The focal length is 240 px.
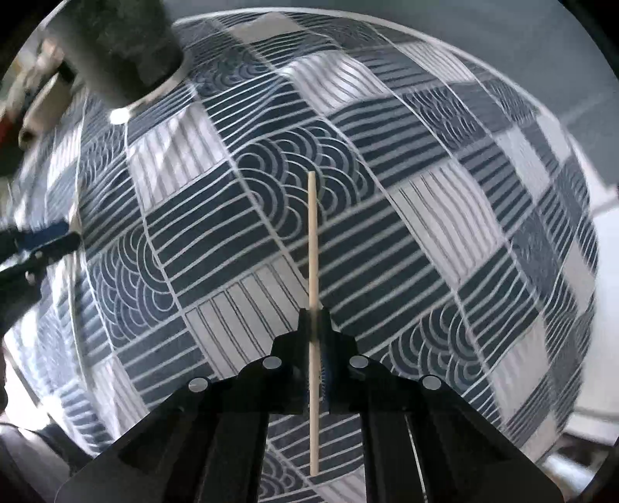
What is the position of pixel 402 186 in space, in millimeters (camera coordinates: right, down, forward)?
(63, -48, 146)

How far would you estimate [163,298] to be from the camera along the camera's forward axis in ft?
0.452

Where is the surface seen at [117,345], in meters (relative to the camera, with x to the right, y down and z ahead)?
(-0.149, 0.069, 0.133)

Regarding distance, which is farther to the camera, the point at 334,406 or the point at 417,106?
the point at 417,106

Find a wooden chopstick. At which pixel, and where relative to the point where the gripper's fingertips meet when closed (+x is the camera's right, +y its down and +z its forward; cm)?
(312, 240), offset (0.1, -4.6, 0.8)

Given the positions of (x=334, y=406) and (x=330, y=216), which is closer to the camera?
(x=334, y=406)

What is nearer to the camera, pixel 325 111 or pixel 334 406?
pixel 334 406

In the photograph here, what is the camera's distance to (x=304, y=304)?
0.137m

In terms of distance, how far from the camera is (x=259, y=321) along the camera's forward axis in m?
0.135

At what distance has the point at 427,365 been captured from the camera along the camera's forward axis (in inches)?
5.11

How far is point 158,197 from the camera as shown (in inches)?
5.83

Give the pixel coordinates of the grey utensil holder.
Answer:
[116,47]

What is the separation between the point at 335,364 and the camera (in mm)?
82

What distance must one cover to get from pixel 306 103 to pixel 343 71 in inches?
2.24

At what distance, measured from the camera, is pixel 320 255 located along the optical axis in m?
0.140

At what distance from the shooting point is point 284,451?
12.2 cm

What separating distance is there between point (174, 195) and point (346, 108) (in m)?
0.144

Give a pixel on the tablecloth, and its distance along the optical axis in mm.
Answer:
[426, 186], 146 mm

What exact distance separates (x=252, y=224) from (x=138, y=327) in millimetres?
113

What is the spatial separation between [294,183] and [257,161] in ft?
0.104
